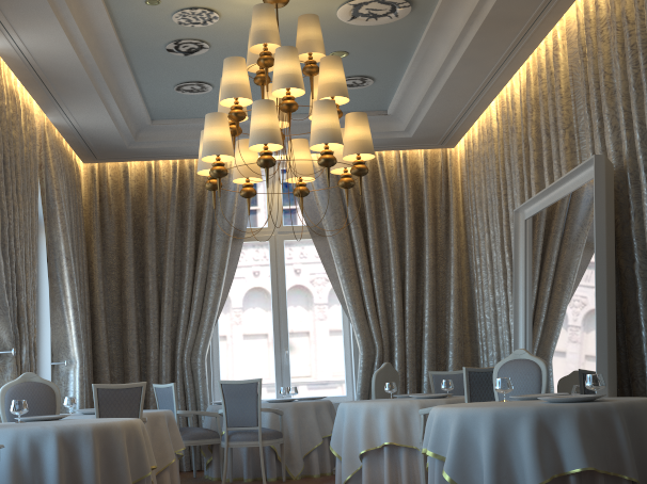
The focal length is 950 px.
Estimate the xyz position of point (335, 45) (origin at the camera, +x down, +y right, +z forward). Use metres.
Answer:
(-1.94, 0.12, 9.37)

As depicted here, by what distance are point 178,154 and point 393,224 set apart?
2.96 meters

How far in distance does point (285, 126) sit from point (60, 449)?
3.49 metres

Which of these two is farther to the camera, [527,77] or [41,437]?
[527,77]

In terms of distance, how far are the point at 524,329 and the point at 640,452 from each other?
323 cm

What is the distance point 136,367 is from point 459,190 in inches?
193

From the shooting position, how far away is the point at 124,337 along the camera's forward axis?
1204 cm

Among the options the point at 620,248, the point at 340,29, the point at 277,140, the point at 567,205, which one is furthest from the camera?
the point at 340,29

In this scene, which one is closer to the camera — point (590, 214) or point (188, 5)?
point (590, 214)

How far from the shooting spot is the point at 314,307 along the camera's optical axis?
19.2 meters

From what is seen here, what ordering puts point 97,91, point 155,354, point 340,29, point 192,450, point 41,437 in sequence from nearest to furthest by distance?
point 41,437, point 340,29, point 97,91, point 192,450, point 155,354

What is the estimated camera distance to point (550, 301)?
840cm

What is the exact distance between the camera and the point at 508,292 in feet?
34.8

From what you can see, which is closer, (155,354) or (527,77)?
(527,77)

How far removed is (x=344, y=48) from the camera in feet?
31.1

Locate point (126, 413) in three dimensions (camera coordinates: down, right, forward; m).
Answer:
(1.48, -1.70, 8.09)

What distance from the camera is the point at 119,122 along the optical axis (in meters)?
10.8

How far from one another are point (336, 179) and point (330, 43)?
353cm

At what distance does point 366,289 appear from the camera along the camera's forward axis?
1232cm

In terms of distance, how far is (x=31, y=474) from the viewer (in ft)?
19.5

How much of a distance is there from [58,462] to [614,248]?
13.9 ft

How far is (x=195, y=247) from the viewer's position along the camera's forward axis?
12541mm

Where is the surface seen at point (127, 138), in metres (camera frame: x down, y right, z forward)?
(-1.28, -2.41, 11.50)
